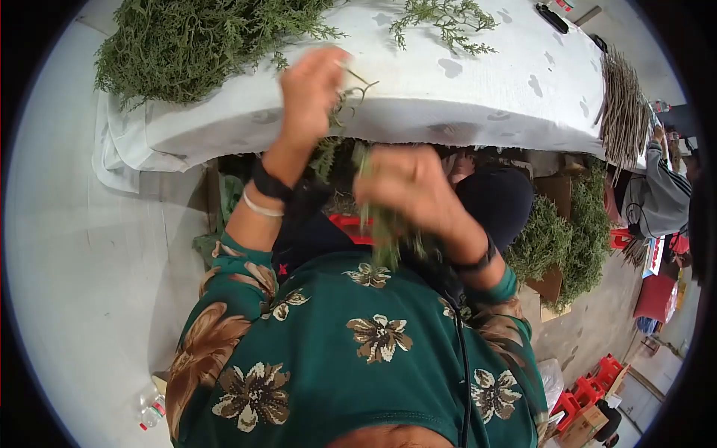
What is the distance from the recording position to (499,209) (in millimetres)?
351

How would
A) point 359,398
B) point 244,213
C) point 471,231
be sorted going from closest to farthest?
1. point 359,398
2. point 471,231
3. point 244,213

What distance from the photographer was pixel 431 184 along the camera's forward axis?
0.183 meters

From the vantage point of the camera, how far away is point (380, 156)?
0.187m

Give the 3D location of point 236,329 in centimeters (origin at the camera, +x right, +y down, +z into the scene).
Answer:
(-12.2, 10.1, 19.3)

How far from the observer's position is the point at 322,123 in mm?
239

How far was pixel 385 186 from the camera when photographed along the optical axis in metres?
0.182

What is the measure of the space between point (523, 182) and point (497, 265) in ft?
0.637

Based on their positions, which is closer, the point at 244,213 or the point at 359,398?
the point at 359,398

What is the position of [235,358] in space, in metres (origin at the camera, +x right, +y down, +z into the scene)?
(-0.107, 0.115, 0.157)

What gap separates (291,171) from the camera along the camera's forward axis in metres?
0.257

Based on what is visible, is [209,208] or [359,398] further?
[209,208]

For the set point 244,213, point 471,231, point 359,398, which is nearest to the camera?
point 359,398

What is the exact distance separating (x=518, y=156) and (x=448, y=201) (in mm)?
1304

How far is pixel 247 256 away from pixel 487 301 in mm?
352

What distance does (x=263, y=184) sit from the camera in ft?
0.847

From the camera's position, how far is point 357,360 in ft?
0.586

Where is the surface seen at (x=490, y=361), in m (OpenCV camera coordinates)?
(0.143, 0.142, 0.185)

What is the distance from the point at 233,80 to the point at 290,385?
0.479 metres

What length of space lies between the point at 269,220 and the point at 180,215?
3.050 feet

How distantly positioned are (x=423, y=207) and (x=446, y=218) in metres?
0.030

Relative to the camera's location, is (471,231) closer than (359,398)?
No

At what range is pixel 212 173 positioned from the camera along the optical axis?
1071 mm
